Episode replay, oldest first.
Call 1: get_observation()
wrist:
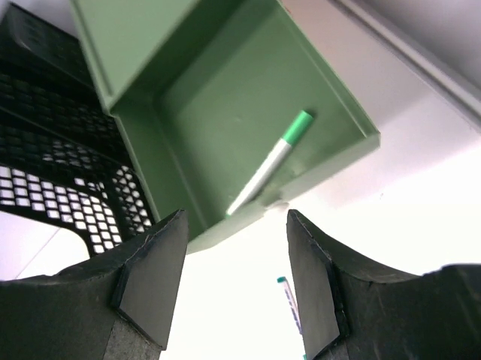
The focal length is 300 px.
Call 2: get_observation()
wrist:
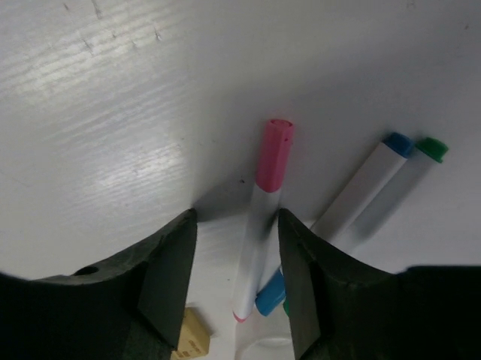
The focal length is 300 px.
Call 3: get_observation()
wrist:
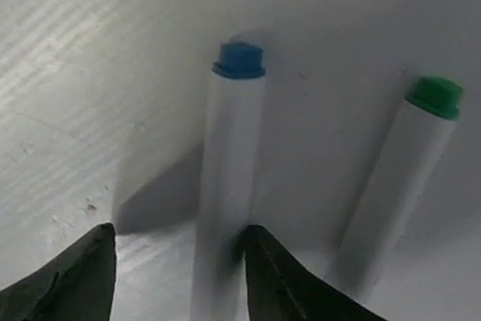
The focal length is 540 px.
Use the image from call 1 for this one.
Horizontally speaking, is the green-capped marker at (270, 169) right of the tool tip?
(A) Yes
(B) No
(A) Yes
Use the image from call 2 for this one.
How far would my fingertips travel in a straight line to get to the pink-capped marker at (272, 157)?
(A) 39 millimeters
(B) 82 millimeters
(A) 39 millimeters
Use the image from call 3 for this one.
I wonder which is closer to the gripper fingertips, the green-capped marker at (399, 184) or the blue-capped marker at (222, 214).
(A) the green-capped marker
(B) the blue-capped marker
(B) the blue-capped marker
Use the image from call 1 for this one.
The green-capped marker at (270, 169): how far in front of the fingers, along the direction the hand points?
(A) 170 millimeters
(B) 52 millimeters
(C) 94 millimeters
(C) 94 millimeters
